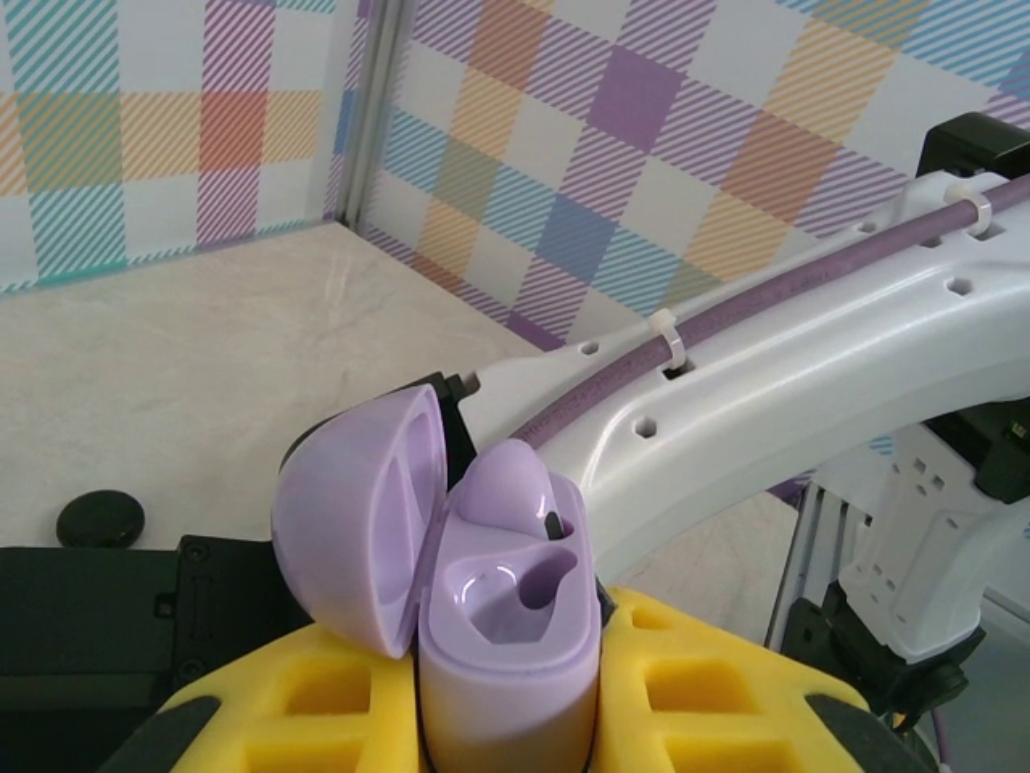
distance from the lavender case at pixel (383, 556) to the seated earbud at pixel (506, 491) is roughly 0.02 metres
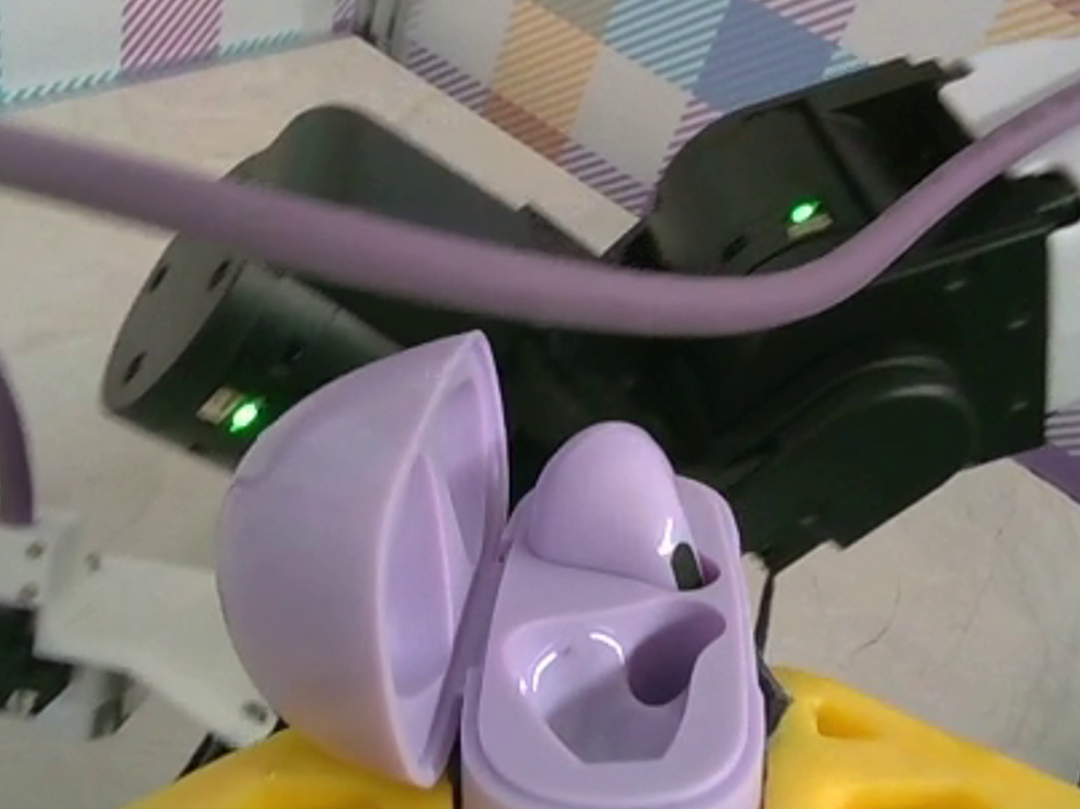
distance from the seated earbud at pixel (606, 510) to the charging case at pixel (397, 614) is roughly 0.02 metres
